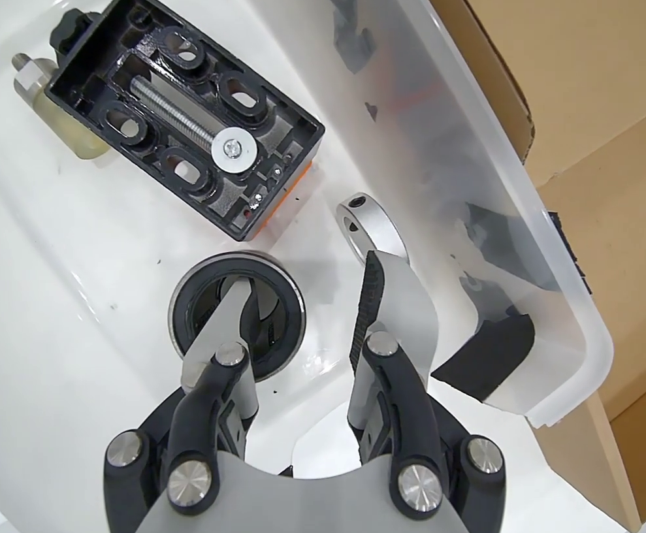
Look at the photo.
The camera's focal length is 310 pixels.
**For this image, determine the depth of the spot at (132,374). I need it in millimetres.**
173 millimetres

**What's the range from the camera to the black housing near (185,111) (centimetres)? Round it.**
14 centimetres

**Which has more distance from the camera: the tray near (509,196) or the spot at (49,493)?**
The spot at (49,493)

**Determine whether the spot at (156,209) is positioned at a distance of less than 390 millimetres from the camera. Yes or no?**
Yes

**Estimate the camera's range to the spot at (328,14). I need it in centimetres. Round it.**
13 centimetres

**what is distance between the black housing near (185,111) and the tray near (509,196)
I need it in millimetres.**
134 millimetres

